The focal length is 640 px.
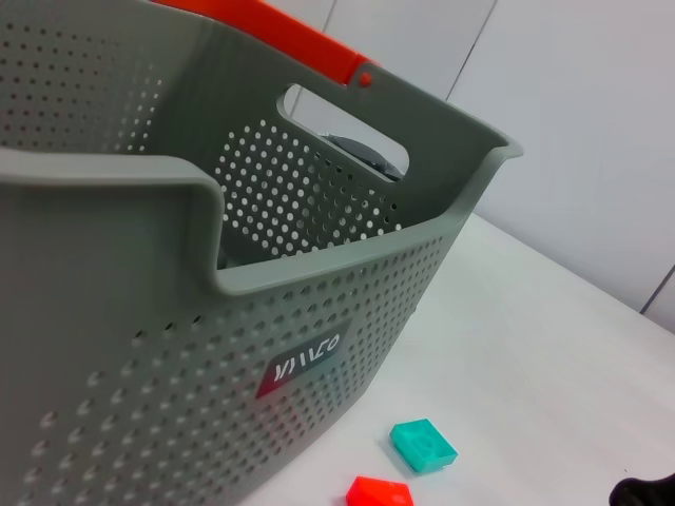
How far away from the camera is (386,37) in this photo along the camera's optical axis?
2.384 feet

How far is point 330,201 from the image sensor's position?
0.458 metres

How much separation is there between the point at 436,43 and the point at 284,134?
0.447 m

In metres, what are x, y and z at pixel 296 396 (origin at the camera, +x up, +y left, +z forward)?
(-0.062, 0.015, 0.286)

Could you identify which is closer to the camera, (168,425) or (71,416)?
(71,416)

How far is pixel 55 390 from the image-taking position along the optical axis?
157mm

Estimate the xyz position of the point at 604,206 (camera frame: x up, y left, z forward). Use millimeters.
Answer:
(69, -368, 870)

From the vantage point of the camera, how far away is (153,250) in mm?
152

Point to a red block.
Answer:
(380,492)

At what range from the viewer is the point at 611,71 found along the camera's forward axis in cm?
83.5

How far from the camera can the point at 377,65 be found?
42.7 centimetres

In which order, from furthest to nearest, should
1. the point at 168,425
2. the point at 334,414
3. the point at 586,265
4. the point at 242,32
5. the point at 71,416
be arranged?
the point at 586,265 > the point at 242,32 > the point at 334,414 > the point at 168,425 > the point at 71,416

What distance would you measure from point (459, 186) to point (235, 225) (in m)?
0.186

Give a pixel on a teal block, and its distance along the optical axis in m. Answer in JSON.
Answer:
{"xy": [424, 442], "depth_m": 0.410}

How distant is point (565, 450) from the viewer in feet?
1.598

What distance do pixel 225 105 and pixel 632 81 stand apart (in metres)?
0.588

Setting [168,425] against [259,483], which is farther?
[259,483]

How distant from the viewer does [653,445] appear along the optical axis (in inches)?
21.75

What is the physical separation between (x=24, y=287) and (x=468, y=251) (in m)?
0.704
